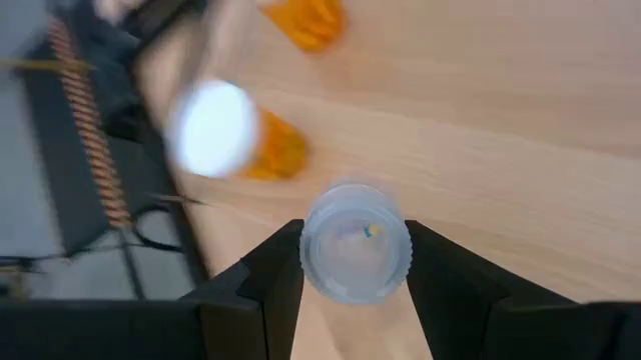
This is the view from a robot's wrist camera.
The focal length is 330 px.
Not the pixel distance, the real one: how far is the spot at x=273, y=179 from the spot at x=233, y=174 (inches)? Best guess: 1.9 inches.
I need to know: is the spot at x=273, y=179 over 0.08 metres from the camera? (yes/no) Yes.
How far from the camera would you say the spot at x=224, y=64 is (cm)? The spot at x=224, y=64 sits about 23.9 centimetres away.
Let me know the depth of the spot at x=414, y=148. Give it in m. 0.183 metres from the camera.
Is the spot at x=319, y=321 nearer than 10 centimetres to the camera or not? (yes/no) No.
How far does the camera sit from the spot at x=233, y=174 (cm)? Estimated at 15.4 centimetres.
